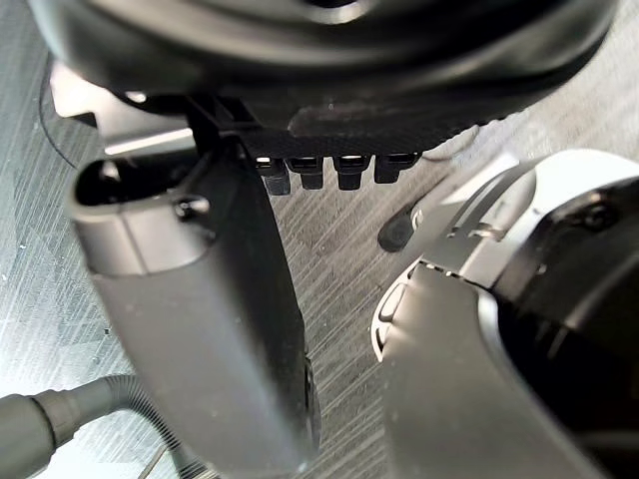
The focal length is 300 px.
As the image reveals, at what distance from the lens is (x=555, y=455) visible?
6.1cm

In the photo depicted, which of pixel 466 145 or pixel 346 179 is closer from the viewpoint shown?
pixel 346 179

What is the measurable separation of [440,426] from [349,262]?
1.867ft

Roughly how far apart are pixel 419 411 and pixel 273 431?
5.9cm

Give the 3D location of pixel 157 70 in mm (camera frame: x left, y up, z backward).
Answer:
(24, 25, -43)

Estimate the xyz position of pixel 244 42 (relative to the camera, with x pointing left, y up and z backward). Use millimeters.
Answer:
(11, 26, -40)

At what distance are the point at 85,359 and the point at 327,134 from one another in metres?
1.268

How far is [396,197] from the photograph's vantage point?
0.607 m

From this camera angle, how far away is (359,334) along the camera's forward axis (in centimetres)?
67.4

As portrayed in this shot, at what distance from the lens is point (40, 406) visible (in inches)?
11.76

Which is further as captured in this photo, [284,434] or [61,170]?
[61,170]

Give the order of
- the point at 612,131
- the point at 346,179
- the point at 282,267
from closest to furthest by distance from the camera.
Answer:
the point at 282,267
the point at 346,179
the point at 612,131

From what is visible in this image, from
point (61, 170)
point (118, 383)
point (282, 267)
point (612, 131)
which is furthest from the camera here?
point (61, 170)

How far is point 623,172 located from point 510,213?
77 mm

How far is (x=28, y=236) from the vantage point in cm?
101.8

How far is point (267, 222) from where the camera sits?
6.9cm

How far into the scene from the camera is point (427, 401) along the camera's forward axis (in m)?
0.101

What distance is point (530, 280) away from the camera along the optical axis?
0.521ft

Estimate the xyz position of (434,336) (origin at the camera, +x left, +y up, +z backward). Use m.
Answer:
(-0.043, -0.037, -0.119)

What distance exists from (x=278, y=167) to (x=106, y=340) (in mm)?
1099

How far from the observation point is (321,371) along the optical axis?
28.32 inches

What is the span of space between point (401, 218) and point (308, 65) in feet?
1.934

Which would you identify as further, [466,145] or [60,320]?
[60,320]
